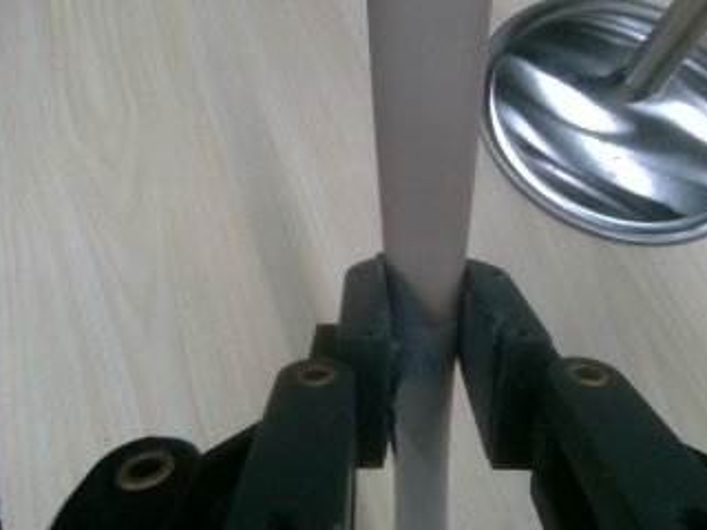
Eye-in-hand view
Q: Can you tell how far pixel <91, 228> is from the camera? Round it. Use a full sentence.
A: In this image, the depth of pixel <91, 228> is roughly 21 cm.
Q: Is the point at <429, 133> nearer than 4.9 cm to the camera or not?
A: No.
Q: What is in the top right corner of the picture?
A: A shiny round metal piece with a rod
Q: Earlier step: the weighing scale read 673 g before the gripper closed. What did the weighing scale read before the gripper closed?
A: 673 g
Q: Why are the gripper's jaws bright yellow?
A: The gripper's jaws aren't yellow; they are black or very dark.
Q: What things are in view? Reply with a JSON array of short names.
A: ["black gripper jaws", "pale grey rod", "shiny round metal piece with a rod", "light wood-grain surface"]
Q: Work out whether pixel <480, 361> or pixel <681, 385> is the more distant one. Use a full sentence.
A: Ranking pixel <480, 361> and pixel <681, 385> by depth, the farther comes out as pixel <681, 385>.
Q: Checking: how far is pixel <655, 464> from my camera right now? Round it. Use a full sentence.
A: From the look of it, pixel <655, 464> is 5 cm from the camera.
